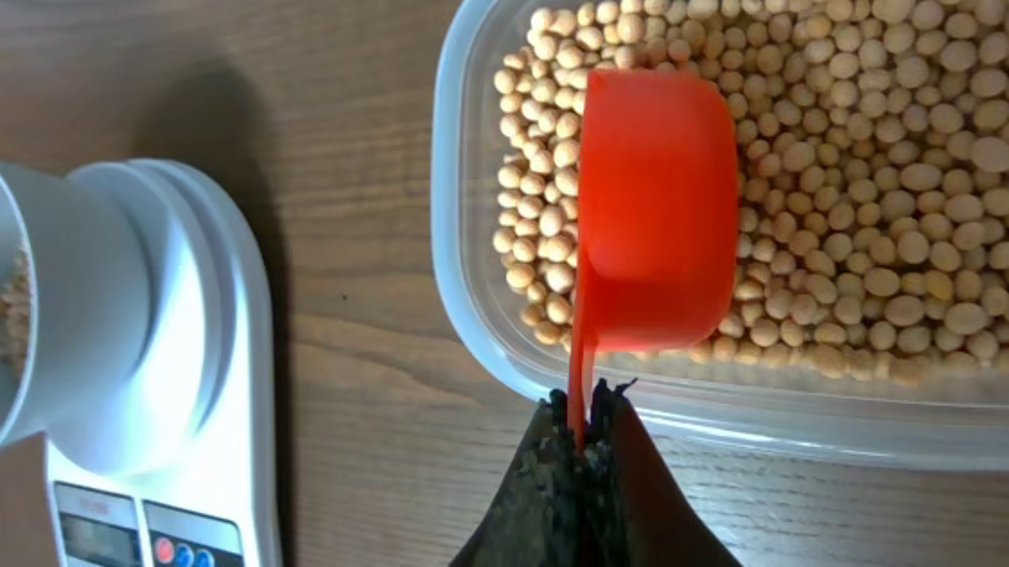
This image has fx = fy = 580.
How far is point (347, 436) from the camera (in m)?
0.254
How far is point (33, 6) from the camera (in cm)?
35.6
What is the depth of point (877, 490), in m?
0.176
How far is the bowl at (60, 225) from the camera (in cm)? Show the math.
Real span ≈ 8.9 cm
Opposite edges: (74, 185), (74, 411)
Span in the image = 411 - 185 = 226 px
Distance from the camera = focal length · real span / span in the image = 580 · 8.9 / 226 = 22.8 cm
